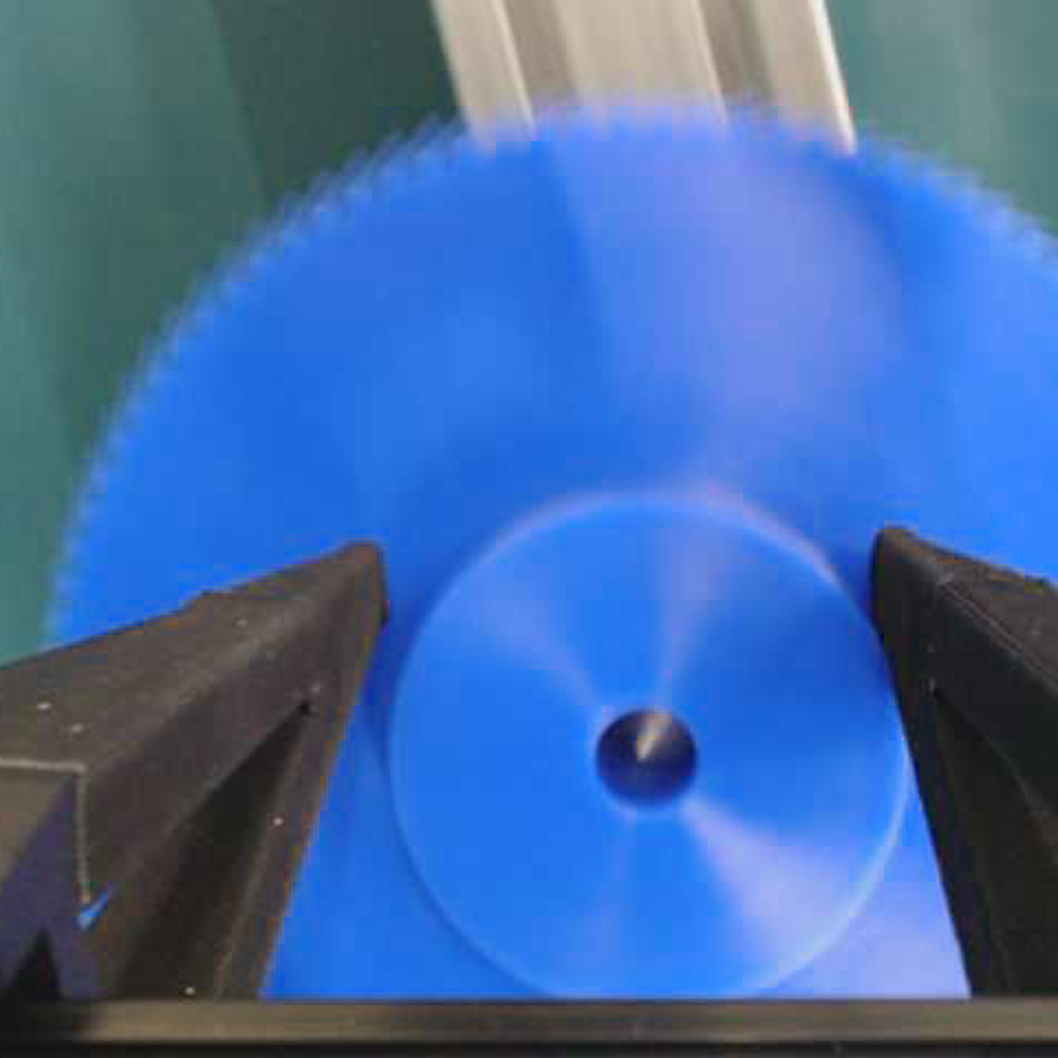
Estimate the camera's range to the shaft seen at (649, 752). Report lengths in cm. 17 cm
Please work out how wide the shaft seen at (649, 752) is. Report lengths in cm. 1 cm
